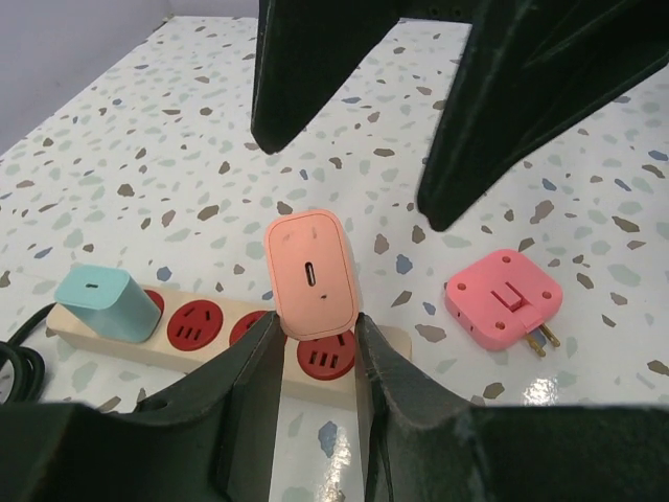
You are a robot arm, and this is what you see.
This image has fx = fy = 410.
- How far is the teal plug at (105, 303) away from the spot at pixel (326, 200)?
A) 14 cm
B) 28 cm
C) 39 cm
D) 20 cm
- D) 20 cm
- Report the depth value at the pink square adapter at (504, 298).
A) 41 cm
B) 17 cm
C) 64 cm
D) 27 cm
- D) 27 cm
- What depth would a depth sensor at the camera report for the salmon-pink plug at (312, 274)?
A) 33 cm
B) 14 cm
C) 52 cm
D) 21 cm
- B) 14 cm
